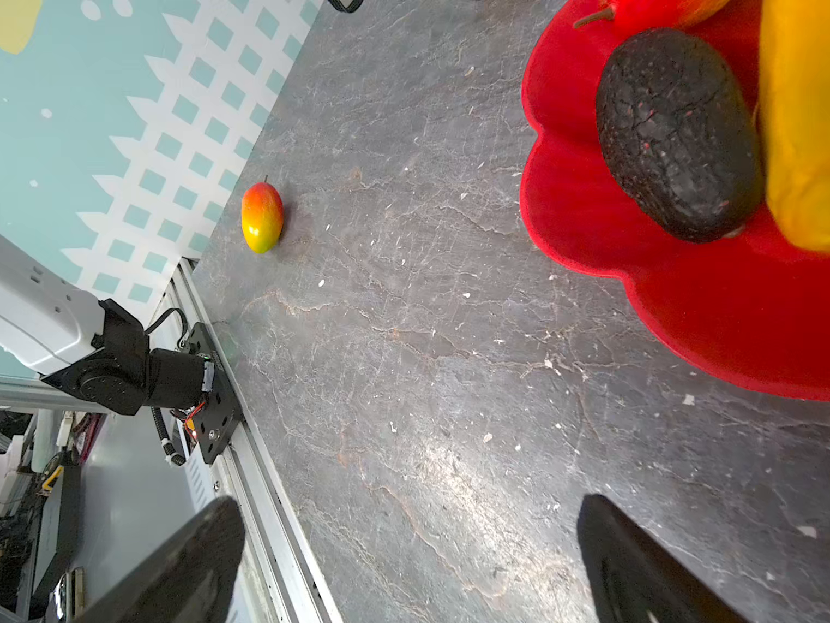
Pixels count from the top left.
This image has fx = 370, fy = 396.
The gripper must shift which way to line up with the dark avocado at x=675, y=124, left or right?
right
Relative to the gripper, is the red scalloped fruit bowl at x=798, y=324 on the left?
no
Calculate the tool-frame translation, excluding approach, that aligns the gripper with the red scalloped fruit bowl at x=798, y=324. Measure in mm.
right 138 millimetres, up 26 millimetres
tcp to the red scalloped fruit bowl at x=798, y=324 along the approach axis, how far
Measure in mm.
51 millimetres
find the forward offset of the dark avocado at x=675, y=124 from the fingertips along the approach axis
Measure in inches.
4.1 inches
